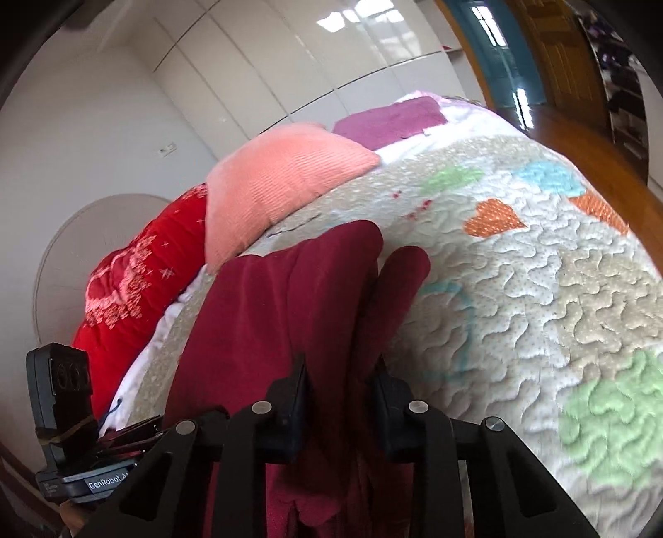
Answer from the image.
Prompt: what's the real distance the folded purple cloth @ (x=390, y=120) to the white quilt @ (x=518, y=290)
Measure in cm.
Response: 61.8 cm

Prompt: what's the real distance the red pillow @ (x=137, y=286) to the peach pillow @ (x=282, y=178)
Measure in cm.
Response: 43.1 cm

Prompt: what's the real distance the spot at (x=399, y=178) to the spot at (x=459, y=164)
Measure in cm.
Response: 10.1 cm

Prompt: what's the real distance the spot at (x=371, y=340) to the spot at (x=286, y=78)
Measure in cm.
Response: 201.6 cm

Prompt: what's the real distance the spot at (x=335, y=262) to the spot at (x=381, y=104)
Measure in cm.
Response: 185.5 cm

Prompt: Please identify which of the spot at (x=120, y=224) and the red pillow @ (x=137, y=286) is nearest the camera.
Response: the red pillow @ (x=137, y=286)

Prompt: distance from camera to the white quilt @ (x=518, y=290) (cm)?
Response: 14.9 cm

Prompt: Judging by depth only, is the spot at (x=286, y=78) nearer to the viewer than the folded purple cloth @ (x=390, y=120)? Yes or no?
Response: no

